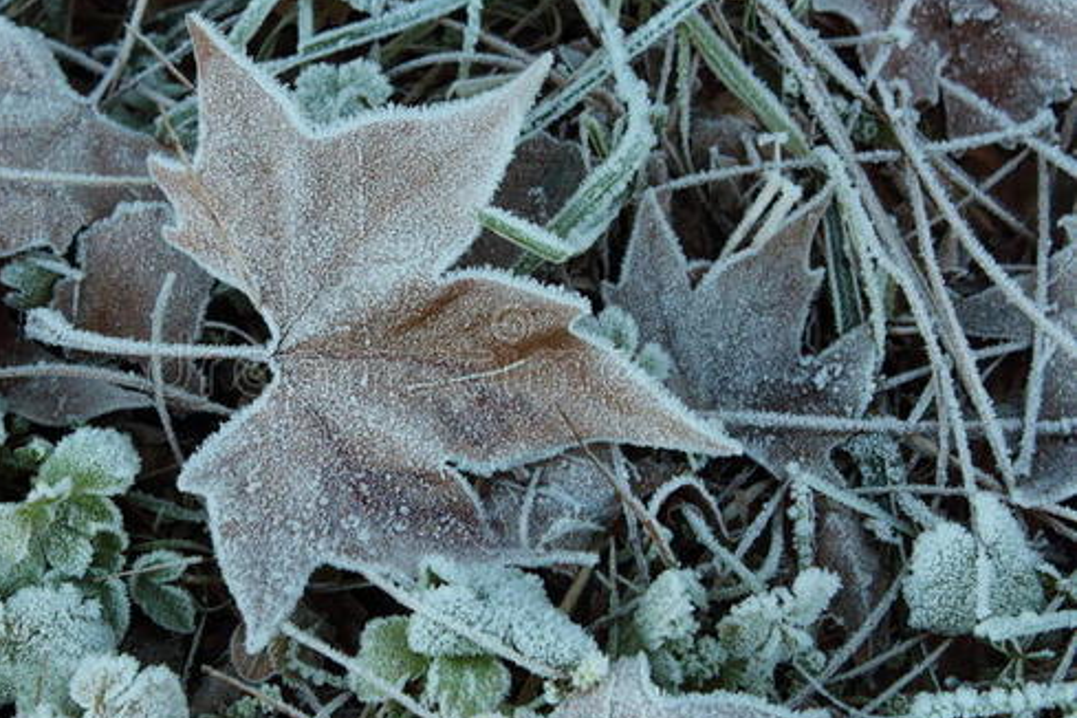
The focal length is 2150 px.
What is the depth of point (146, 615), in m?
0.500
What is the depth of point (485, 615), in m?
0.463
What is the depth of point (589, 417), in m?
0.466
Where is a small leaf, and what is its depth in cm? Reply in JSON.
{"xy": [164, 591], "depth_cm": 49.1}
